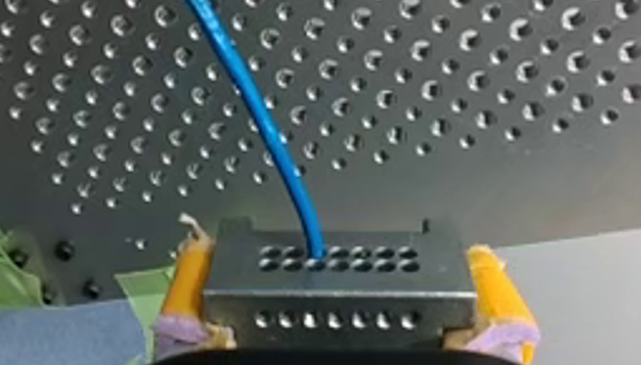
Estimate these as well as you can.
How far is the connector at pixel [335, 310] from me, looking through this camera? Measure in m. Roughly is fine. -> About 0.11 meters.
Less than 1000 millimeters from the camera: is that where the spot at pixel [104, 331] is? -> Yes.
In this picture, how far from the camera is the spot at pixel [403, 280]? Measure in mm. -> About 114 millimeters.
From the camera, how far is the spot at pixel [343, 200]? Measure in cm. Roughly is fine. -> About 37 centimeters.
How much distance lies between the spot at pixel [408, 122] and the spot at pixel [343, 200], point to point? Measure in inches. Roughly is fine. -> About 2 inches.
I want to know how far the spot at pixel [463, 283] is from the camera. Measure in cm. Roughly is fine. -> About 11 centimeters.
